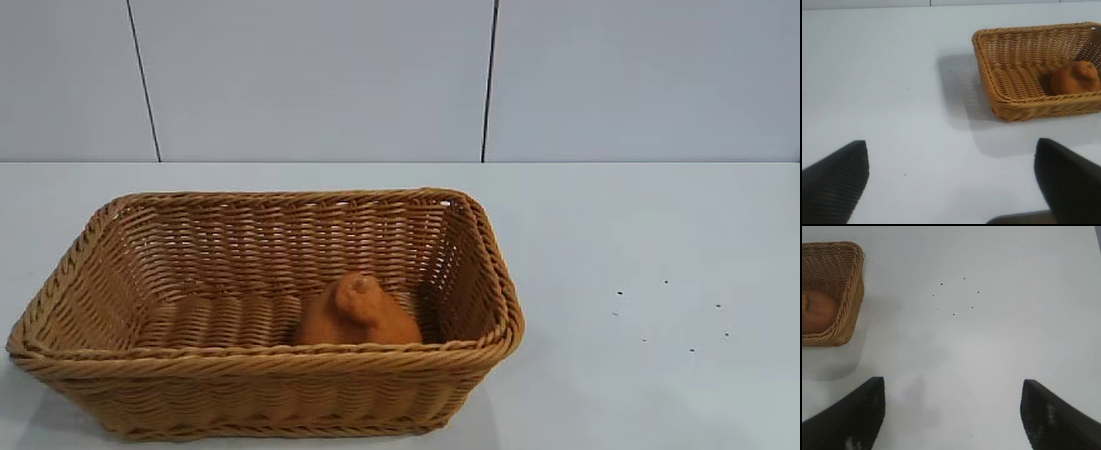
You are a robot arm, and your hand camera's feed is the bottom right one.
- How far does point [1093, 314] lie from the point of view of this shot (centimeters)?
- About 42.0 cm.
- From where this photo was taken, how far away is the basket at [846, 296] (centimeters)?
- 37.3 cm or so.
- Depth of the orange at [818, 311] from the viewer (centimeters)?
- 40.1 cm or so.
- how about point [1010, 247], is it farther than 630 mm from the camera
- No.
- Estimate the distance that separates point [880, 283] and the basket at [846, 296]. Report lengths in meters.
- They're about 0.114 m apart.
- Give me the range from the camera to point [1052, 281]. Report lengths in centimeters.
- That's 45.6 cm.
